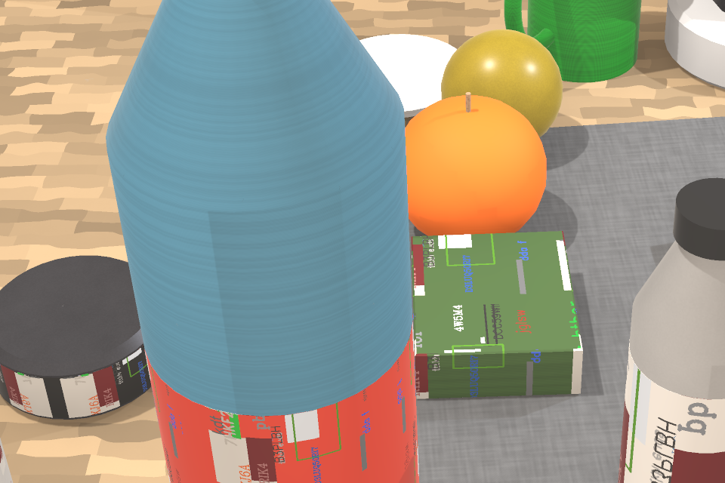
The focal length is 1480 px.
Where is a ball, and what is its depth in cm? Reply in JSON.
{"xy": [507, 75], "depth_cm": 77.8}
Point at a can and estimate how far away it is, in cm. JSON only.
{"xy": [72, 339], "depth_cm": 66.7}
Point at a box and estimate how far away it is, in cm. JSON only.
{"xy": [495, 316], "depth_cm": 67.2}
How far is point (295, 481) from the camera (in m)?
0.466
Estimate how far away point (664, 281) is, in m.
0.519
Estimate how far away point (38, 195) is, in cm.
81.7
